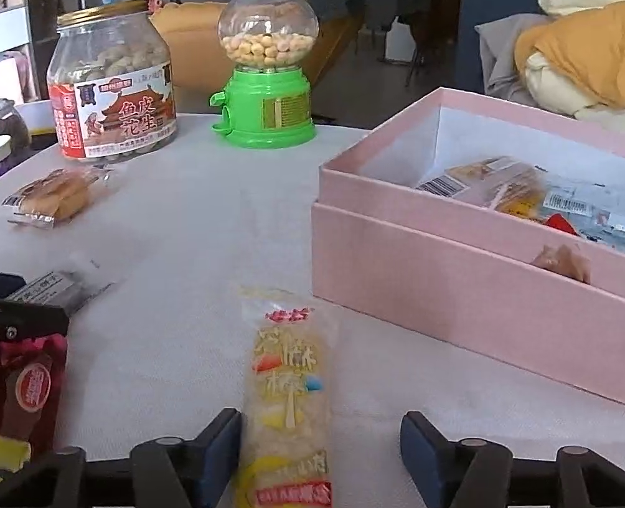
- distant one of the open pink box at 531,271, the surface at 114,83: The surface at 114,83
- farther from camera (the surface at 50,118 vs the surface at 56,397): The surface at 50,118
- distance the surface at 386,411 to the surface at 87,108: 34.3 centimetres
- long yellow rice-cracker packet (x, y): 290,408
